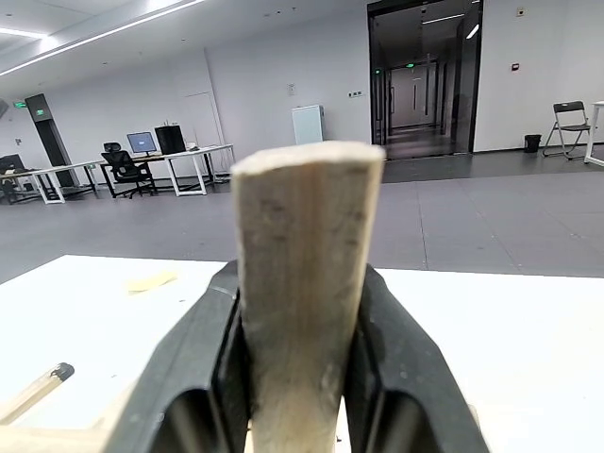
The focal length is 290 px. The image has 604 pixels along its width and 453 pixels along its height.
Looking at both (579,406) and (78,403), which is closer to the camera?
(579,406)

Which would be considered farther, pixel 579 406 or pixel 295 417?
pixel 579 406

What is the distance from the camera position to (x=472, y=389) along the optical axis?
9.70 inches

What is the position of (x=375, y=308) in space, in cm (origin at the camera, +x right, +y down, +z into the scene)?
(1.7, 1.5, 6.6)

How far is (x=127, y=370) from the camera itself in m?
0.324

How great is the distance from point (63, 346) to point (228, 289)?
450mm

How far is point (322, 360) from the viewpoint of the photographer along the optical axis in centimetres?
6.5

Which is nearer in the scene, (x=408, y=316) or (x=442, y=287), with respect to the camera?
(x=408, y=316)

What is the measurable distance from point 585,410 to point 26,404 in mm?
509

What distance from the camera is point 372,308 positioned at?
66 mm

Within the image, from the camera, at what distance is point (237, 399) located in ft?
0.205

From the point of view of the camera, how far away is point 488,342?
289mm

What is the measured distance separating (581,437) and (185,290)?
47.9 centimetres

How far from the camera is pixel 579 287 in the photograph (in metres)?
0.342

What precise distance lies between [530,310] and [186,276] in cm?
50.0

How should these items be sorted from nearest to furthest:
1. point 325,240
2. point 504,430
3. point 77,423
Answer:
point 325,240 → point 504,430 → point 77,423

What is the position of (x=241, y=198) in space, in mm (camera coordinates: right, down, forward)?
(-11, -8, 55)

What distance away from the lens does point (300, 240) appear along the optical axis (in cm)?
5.7

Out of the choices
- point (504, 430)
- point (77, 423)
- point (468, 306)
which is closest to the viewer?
point (504, 430)

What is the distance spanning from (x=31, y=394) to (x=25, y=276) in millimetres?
470

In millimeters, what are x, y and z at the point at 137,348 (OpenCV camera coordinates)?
(-201, 131, 356)

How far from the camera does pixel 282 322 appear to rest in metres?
0.061

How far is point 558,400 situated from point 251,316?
294 mm
